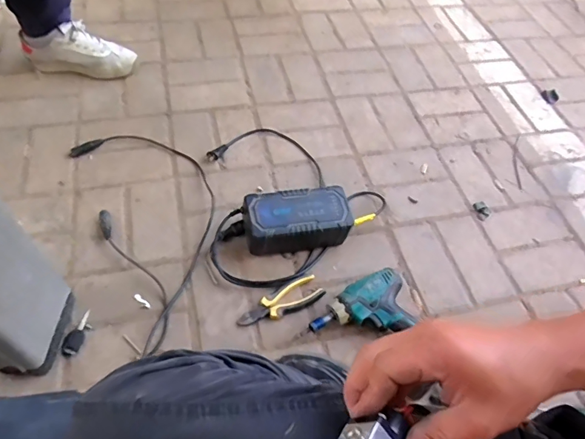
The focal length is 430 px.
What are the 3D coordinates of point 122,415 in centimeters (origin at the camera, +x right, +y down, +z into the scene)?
(-10.4, 12.0, 26.6)

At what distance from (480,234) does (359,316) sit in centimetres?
34.3

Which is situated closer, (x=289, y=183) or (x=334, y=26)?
(x=289, y=183)

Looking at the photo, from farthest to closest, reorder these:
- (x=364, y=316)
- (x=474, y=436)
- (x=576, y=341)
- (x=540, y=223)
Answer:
(x=540, y=223) > (x=364, y=316) > (x=576, y=341) > (x=474, y=436)

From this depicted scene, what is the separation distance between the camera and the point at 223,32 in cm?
119.2

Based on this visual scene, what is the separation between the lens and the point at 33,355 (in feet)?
1.99

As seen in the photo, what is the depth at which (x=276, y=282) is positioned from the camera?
0.77 meters

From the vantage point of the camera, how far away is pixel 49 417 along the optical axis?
0.58 meters

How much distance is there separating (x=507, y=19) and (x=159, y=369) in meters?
1.47

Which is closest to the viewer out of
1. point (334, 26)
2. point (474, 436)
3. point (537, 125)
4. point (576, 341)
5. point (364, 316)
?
point (474, 436)

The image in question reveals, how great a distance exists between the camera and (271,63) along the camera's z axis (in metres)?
1.11

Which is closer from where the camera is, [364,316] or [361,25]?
[364,316]

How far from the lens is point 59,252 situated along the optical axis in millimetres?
782

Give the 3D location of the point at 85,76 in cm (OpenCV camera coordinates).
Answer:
(-49.5, -34.4, 103.8)

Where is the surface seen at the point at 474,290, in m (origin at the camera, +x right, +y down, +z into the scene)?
(0.343, 0.134, 0.817)

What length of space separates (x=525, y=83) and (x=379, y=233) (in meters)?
0.68

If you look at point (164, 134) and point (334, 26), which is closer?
point (164, 134)

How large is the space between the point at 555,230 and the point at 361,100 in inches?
20.67

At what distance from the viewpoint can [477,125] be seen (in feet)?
3.48

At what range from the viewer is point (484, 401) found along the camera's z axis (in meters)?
0.26

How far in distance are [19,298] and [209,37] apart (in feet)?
2.83

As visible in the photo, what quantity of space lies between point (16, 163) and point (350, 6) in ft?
3.27

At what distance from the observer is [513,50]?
4.081 feet
